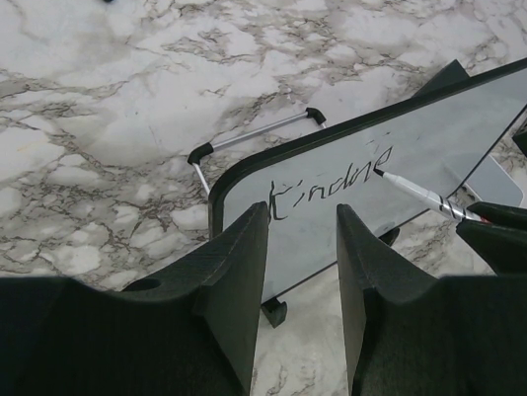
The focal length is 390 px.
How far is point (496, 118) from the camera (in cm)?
31.8
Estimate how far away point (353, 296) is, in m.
0.09
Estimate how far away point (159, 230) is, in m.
0.33
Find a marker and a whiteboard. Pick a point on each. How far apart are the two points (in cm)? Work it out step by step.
Marker: pixel (432, 200), depth ≈ 23.5 cm
Whiteboard: pixel (413, 138), depth ≈ 24.4 cm
Gap across the image ≈ 4.0 cm
Depth gap = 24.4 − 23.5 = 0.9 cm
Straight-line distance = √(gap across the image² + depth gap²) = √(4.0² + 0.9²) = 4.1 cm
